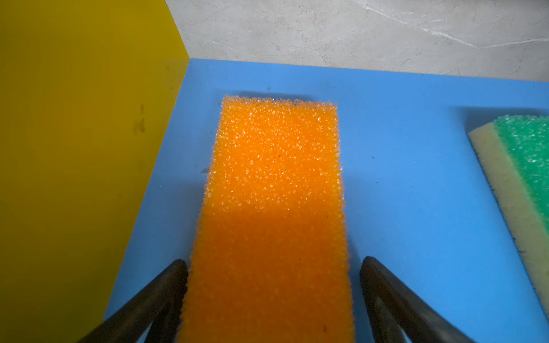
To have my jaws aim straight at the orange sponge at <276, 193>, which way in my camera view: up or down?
Shift up.
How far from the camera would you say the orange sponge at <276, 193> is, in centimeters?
About 9 cm from the camera.
